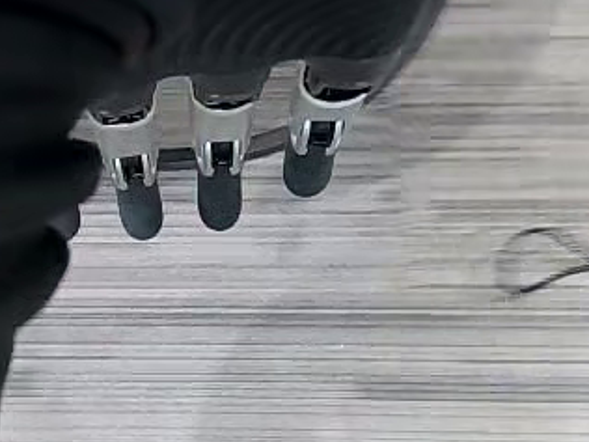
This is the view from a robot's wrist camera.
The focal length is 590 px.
Depth reading at the spot at pixel (75,23)? Round it. Say it as you would aloud.
Answer: Four centimetres
I'd like to know the distance between the spot at pixel (75,23) and the spot at pixel (8,267). Round it. Say it as you would aloud.
Answer: Two centimetres
Estimate the distance between the camera and the spot at pixel (373,38). Round it. Say it as you would aloud.
Answer: Seven centimetres
Where along the depth axis is the spot at pixel (60,17), counting from the camera? Round it. Say it as you would aloud.
Answer: Four centimetres
